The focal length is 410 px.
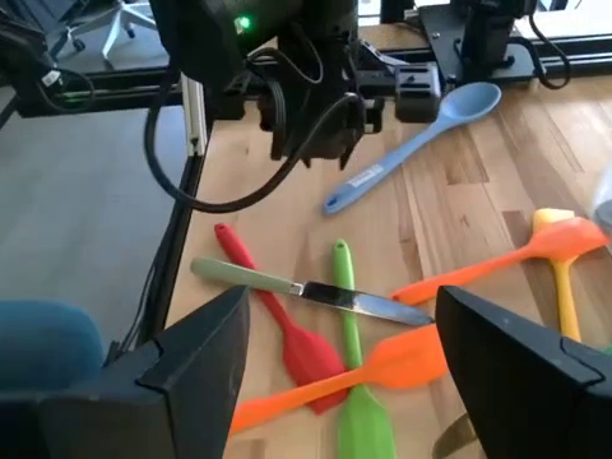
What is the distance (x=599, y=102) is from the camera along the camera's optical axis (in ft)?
1.619

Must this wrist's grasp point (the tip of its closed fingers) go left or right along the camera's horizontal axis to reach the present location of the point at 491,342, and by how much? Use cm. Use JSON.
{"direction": "right", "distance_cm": 2.4}

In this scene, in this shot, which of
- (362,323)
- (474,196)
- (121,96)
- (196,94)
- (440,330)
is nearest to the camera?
(440,330)

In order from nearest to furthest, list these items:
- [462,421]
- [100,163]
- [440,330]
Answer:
[440,330] → [462,421] → [100,163]

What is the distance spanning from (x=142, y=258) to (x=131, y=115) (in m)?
0.909

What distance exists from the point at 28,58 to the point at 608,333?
2.255 feet

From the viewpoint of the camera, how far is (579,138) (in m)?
0.459

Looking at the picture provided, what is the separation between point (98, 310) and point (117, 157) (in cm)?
77.6

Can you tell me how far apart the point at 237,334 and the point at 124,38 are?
9.555 feet

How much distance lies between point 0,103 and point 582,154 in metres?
2.694

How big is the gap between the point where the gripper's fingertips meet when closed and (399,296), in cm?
25.4

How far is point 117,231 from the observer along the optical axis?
5.109 feet

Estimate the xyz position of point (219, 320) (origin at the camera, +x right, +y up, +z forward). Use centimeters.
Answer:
(-1.7, -1.8, 8.2)

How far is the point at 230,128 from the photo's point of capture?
1.728 feet

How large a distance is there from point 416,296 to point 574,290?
134 mm

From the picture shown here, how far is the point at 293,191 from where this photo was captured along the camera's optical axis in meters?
0.446

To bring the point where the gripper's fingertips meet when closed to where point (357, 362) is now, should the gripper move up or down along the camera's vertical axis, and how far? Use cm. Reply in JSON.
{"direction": "down", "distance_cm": 8.4}

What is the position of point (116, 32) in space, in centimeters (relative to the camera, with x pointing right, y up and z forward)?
(-114.1, 118.7, 248.5)

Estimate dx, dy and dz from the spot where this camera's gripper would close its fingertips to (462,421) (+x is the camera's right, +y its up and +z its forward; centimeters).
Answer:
(9.6, -11.5, 17.4)

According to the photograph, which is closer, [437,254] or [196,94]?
[437,254]

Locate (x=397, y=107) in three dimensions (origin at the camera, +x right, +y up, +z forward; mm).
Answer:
(68, 91, 308)

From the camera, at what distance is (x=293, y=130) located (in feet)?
0.884

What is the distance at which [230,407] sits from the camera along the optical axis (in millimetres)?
88

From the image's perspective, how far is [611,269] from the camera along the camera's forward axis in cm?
35.4

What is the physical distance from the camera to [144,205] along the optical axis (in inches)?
64.13

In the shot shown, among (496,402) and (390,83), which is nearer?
(496,402)

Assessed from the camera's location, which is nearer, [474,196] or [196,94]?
[474,196]
